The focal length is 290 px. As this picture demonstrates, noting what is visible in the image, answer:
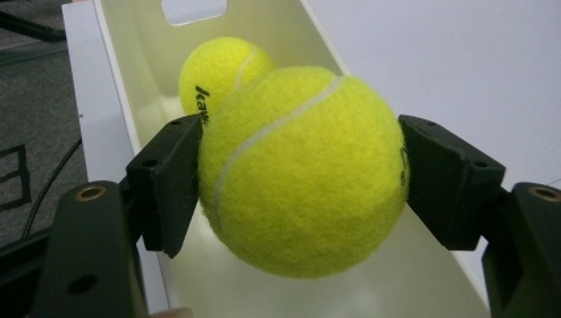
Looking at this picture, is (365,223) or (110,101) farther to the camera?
(110,101)

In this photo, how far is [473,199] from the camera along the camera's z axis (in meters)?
0.076

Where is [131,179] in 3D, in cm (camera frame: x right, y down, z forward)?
(-3.8, 0.5, 7.4)

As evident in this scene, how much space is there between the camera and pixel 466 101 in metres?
0.244

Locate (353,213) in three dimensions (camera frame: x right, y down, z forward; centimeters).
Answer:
(2.0, 1.5, 7.7)

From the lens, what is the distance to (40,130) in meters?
0.935

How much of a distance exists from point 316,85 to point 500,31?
304mm

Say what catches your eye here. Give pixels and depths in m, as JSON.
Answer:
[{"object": "tennis ball", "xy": [303, 170], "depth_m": 0.075}]

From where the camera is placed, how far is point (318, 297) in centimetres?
17.8

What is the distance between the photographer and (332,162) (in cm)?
7.6

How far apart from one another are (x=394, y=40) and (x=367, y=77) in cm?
5.6

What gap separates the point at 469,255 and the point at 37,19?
1.548m

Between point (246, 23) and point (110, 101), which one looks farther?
point (110, 101)

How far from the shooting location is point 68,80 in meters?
1.020

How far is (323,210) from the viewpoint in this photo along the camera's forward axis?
76 millimetres

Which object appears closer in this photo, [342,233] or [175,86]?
[342,233]

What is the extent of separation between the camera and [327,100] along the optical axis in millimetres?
80

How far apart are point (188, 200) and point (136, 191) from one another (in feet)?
0.062
